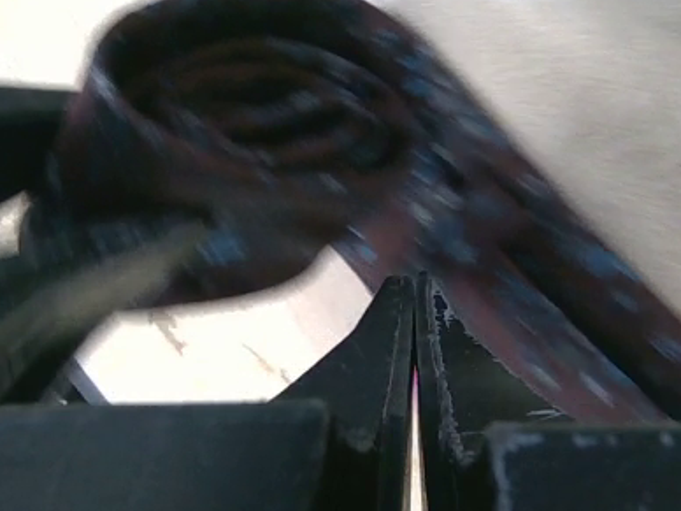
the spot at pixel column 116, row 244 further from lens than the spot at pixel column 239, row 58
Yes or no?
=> No.
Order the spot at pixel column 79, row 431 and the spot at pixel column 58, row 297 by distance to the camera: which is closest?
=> The spot at pixel column 79, row 431.
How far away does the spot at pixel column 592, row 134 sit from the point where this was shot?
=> 14.4 centimeters or so.
